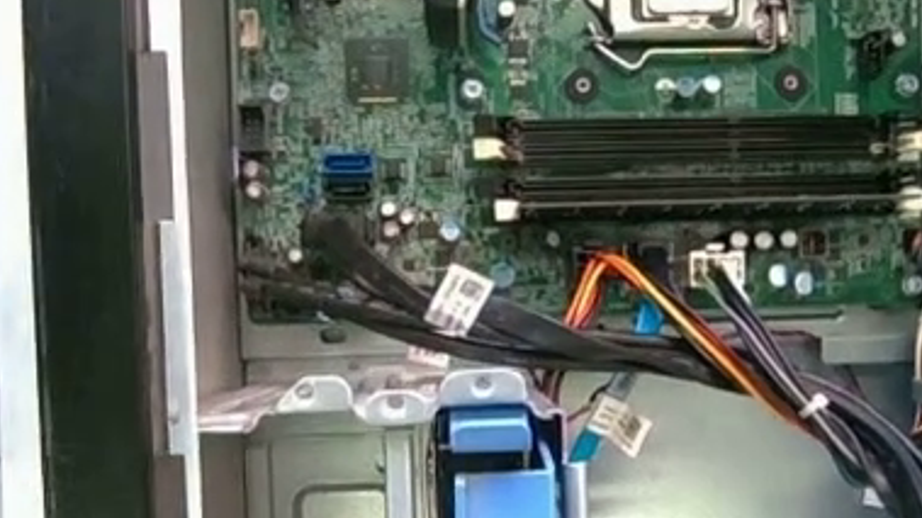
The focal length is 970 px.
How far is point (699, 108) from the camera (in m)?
0.342
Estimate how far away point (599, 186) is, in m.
0.332
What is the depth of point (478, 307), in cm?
26.7
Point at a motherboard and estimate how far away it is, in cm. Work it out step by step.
Location: (575, 3)
Opposite edges: (237, 31), (920, 31)
Span in the image = 920 - 237 = 683 px
Physical span ≈ 24.3 cm
Depth = focal length × physical span / span in the image = 970 × 24.3 / 683 = 34.5 cm
